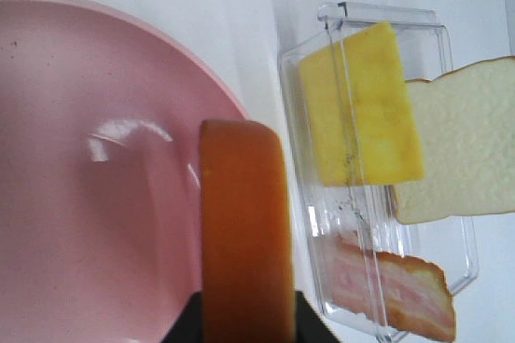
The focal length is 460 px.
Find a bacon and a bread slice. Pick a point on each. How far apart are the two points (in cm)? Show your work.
Bacon: at (419, 308), depth ≈ 24.1 cm
Bread slice: at (480, 112), depth ≈ 31.1 cm
Difference in the image plane ≈ 13.3 cm
Depth difference = 31.1 − 24.1 = 7.0 cm
Total distance = √(difference in the image plane² + depth difference²) = √(13.3² + 7.0²) = 15.0 cm
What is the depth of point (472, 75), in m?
0.31
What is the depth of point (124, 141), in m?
0.21
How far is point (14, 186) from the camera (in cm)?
18.1
